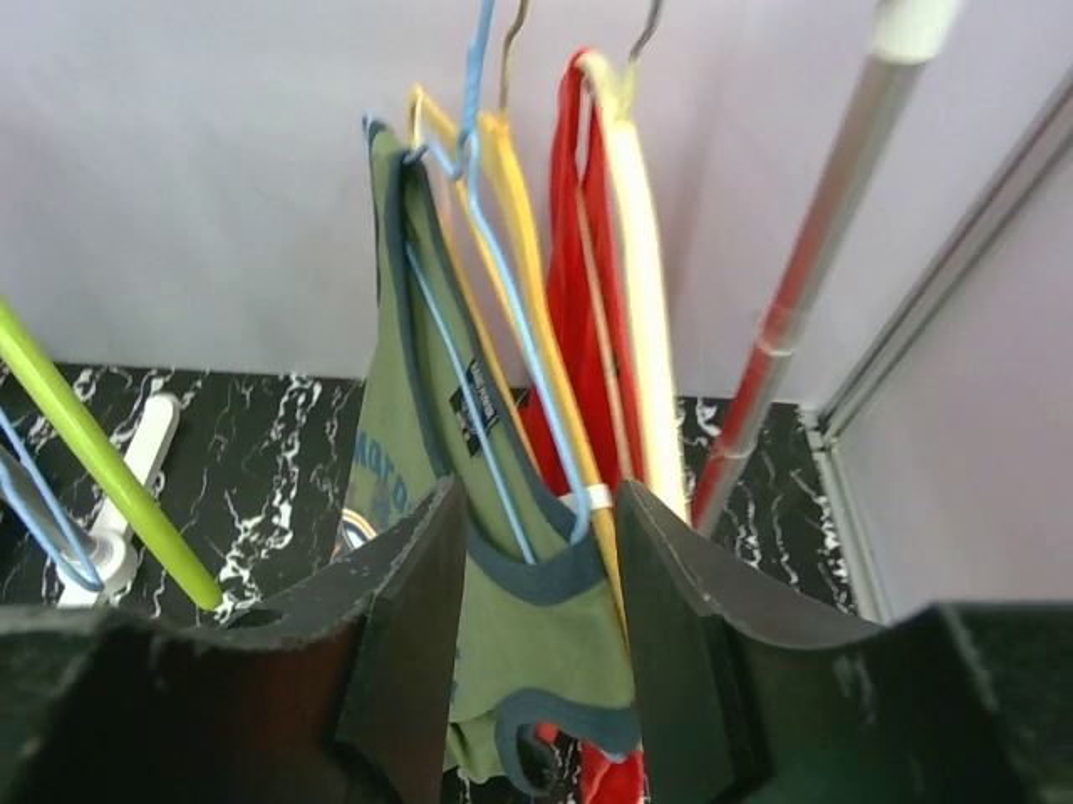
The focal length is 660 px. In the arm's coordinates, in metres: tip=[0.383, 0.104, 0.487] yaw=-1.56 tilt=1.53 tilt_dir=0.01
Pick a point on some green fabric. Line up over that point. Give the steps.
Green fabric: pixel (542, 652)
Where the gripper would land: (506, 764)
Gap right in the picture ≈ 0.011 m
Gap up in the picture ≈ 0.013 m
Picture right, in the arm's axes = (cos(yaw), sin(yaw)) = (cos(-1.56), sin(-1.56)) = (0.011, -1.000)
Picture up, in the arm's axes = (-sin(yaw), cos(yaw)) = (1.000, 0.011)
Move = gap right × picture right + gap up × picture up = 0.011 × (0.011, -1.000) + 0.013 × (1.000, 0.011) = (0.013, -0.011) m
Goal = tip + move = (0.383, 0.104) + (0.013, -0.011) = (0.396, 0.093) m
Length of the move = √(0.013² + (-0.011)²) = 0.017 m
Lined up before moving (within 0.02 m)? 0.017 < 0.02, so yes
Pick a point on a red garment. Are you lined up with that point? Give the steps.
Red garment: pixel (621, 779)
Where the gripper would land: (506, 764)
Gap right in the picture ≈ 0.073 m
Gap up in the picture ≈ -0.008 m
Picture right, in the arm's axes = (cos(yaw), sin(yaw)) = (cos(-1.56), sin(-1.56)) = (0.011, -1.000)
Picture up, in the arm's axes = (-sin(yaw), cos(yaw)) = (1.000, 0.011)
Move = gap right × picture right + gap up × picture up = 0.073 × (0.011, -1.000) + (-0.008) × (1.000, 0.011) = (-0.007, -0.073) m
Goal = tip + move = (0.383, 0.104) + (-0.007, -0.073) = (0.376, 0.031) m
Length of the move = √((-0.007)² + (-0.073)²) = 0.073 m
Lined up (within 0.02 m)? 0.073 ≥ 0.02, so no
